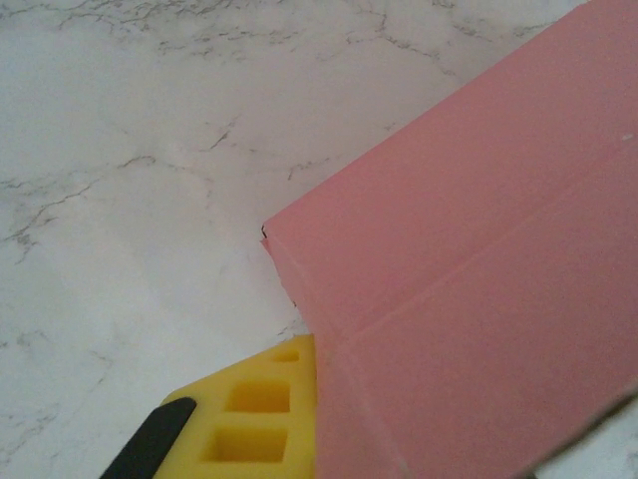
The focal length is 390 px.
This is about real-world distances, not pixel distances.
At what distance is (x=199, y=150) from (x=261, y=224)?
4.9 cm

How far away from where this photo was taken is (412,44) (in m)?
0.215

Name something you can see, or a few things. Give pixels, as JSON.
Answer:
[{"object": "pink wall", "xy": [470, 279]}]

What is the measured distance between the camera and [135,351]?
0.625ft

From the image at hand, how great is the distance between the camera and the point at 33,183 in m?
0.187

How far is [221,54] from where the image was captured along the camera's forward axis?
201mm

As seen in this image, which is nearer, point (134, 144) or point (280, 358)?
point (280, 358)

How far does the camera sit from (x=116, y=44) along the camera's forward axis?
0.194 metres

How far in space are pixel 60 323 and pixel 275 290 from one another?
104 millimetres

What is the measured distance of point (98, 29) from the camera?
193 millimetres

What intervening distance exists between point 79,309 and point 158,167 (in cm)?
7.9

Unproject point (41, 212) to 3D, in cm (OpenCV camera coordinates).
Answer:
(-13.4, -1.2, 18.7)

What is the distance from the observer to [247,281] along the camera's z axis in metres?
0.199

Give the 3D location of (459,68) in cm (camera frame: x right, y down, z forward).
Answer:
(8.0, -9.6, 21.9)

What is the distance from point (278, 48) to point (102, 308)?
16.0 centimetres

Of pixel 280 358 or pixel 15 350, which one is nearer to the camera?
pixel 280 358

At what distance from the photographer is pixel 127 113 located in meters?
0.194
